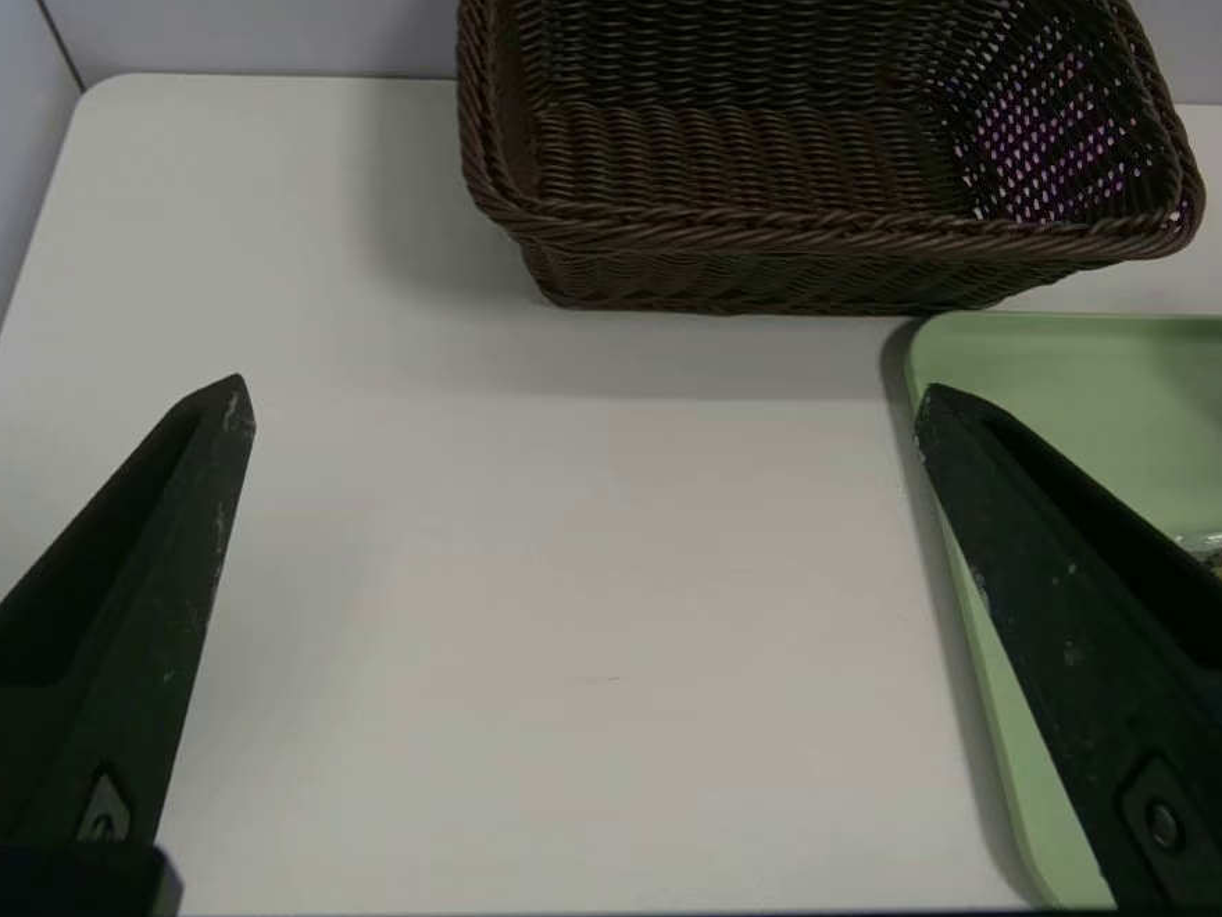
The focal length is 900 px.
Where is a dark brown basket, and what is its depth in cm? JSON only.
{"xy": [800, 121], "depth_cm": 49.3}
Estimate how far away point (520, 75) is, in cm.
44.7
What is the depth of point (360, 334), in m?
0.43
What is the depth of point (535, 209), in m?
0.34
